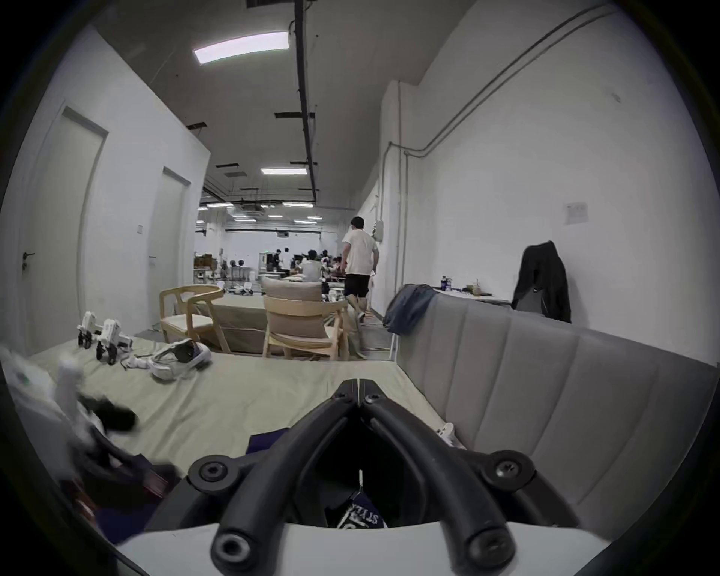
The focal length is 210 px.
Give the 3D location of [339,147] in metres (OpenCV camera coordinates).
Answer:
(-0.707, -4.903, 6.331)

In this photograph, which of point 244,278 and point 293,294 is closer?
point 293,294

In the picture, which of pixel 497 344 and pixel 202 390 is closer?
pixel 497 344

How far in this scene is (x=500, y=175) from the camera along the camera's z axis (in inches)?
67.78

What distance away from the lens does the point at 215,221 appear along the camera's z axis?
6.589 m

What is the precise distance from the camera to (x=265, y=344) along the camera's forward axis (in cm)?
145.0

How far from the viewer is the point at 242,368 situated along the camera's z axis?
2.592 ft

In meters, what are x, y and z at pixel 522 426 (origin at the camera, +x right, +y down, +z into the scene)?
(0.315, 0.268, 0.276)

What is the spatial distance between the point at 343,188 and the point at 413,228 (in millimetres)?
5632

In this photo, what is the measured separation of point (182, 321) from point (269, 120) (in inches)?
252.28

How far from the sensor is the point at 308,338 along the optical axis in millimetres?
1352

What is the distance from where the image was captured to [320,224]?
24.988 ft

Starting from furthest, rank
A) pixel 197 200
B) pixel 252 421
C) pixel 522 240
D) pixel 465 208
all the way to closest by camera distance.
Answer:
pixel 197 200 > pixel 465 208 > pixel 522 240 > pixel 252 421

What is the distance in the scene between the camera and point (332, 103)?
13.867 feet

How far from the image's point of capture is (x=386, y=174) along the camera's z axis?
3788 millimetres

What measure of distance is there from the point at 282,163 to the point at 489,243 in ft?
27.708

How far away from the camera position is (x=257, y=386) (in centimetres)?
67.4

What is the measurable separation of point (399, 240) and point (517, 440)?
141.89 inches

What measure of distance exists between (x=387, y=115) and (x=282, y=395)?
536.1 cm

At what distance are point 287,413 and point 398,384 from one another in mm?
441

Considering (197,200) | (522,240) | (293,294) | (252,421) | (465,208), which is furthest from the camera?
(197,200)

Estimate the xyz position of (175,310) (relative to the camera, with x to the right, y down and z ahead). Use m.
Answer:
(-1.931, 0.225, 1.683)

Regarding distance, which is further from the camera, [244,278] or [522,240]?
[244,278]
